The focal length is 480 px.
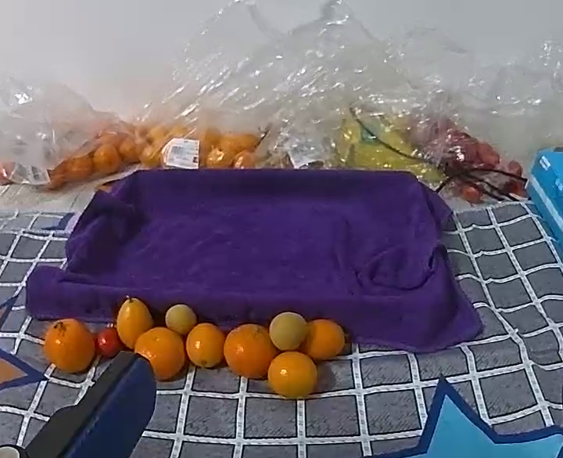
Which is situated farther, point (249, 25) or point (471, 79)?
point (471, 79)

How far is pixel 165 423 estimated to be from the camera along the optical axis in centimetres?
31.9

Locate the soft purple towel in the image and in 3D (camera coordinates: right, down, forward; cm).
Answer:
(257, 243), at (-2.4, 1.5, 48.3)

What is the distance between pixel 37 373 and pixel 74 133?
1.047ft

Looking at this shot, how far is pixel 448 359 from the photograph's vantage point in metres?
0.335

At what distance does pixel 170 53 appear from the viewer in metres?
0.637

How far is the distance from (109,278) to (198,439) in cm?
20.1

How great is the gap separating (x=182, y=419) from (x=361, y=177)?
31.8cm

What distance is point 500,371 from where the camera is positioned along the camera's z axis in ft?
1.044

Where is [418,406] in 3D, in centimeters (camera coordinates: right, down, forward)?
(9.3, 12.6, 31.4)

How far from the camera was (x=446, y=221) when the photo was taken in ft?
1.547

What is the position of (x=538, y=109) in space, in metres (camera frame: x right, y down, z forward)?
(0.336, -0.159, 0.560)

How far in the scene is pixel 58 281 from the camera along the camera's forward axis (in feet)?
1.294

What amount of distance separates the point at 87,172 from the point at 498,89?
56.9cm

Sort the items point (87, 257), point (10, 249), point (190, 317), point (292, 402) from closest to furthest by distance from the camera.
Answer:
point (292, 402)
point (190, 317)
point (87, 257)
point (10, 249)

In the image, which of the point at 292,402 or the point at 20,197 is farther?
the point at 20,197

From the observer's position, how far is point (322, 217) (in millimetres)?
511

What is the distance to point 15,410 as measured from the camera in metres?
0.319
